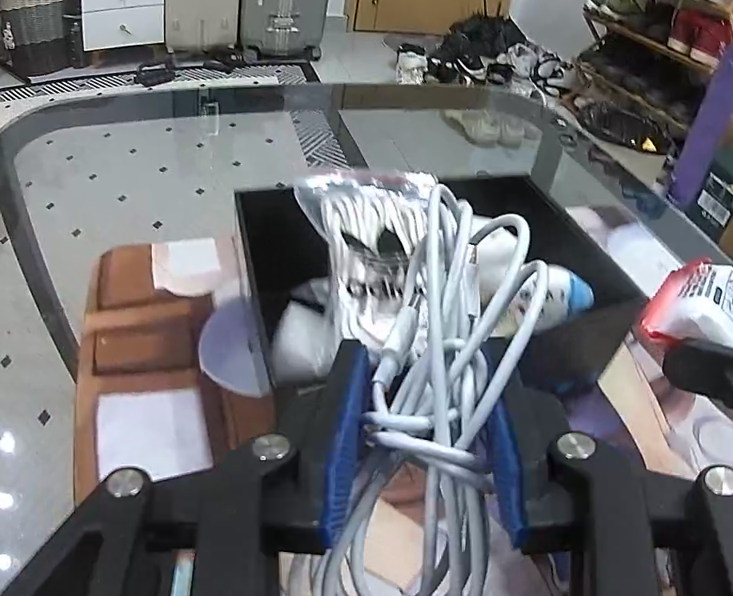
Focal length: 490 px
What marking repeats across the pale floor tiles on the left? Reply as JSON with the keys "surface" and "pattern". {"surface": "floor tiles", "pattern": "small dark diamonds"}
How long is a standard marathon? A standard marathon is about 42.2 kilometres long.
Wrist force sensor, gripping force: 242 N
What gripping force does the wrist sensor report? The wrist sensor reports a gripping force of 242 N.
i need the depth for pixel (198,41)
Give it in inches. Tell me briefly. Around 64.8 in.
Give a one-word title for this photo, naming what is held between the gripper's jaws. Cable
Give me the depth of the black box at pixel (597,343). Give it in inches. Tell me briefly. Close to 8.5 in.
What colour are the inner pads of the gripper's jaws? Blue
